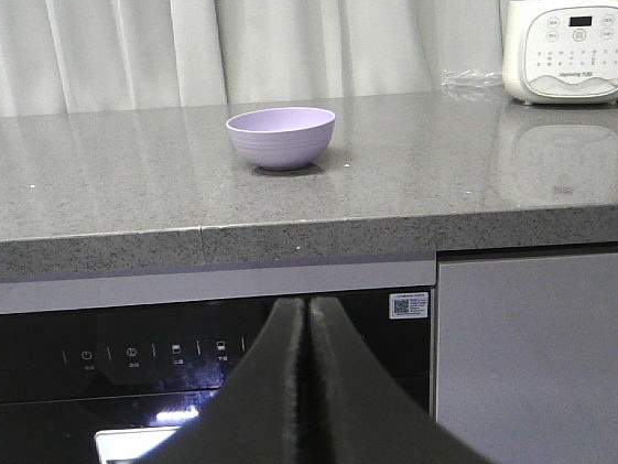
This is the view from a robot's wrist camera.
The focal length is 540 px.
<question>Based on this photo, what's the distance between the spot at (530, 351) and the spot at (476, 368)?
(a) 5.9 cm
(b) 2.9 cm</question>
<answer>a</answer>
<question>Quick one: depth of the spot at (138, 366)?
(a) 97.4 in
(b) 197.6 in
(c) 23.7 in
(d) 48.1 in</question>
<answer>c</answer>
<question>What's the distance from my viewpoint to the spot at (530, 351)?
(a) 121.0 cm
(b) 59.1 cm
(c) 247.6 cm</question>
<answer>b</answer>
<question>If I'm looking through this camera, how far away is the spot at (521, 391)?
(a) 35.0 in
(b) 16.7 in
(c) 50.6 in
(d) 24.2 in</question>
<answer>d</answer>
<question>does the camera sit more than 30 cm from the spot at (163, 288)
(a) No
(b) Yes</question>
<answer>b</answer>
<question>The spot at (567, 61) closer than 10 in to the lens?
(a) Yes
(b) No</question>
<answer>b</answer>
